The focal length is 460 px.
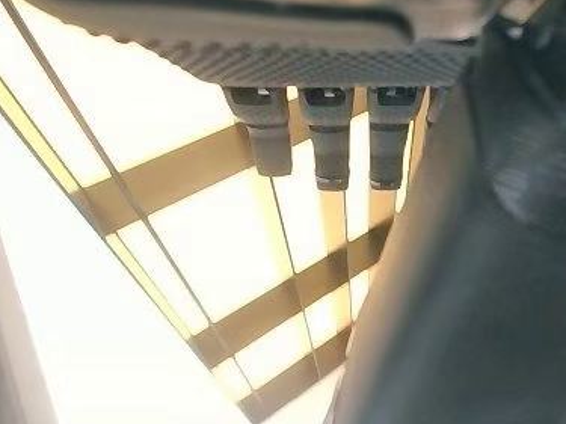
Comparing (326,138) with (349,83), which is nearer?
(349,83)

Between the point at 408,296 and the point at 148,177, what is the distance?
862 millimetres

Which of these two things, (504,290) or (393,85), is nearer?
(504,290)

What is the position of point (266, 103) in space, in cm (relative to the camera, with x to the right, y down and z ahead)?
(-0.4, -2.7, 11.9)

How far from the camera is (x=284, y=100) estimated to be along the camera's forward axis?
122mm

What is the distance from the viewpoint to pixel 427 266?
2.34 inches

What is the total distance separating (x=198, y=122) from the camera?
0.868 metres

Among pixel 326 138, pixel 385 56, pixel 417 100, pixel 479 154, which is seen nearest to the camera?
pixel 479 154

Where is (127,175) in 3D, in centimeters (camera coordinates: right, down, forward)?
(-26.0, -6.1, 87.7)

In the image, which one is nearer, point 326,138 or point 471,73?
point 471,73

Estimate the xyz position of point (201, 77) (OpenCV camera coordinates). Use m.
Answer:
(-0.014, -0.023, 0.087)

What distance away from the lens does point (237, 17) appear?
0.063 m

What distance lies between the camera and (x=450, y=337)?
6.0cm

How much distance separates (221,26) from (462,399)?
63mm

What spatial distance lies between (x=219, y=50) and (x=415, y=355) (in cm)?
5.5

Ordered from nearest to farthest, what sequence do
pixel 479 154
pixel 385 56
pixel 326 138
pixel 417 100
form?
pixel 479 154 → pixel 385 56 → pixel 417 100 → pixel 326 138

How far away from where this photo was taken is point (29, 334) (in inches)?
13.42

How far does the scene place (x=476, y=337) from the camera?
0.191ft

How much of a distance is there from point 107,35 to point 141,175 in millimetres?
843

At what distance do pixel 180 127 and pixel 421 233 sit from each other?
83.1cm

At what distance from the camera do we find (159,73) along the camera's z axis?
75.9 centimetres

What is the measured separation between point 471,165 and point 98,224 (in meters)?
0.889

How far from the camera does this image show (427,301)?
60mm
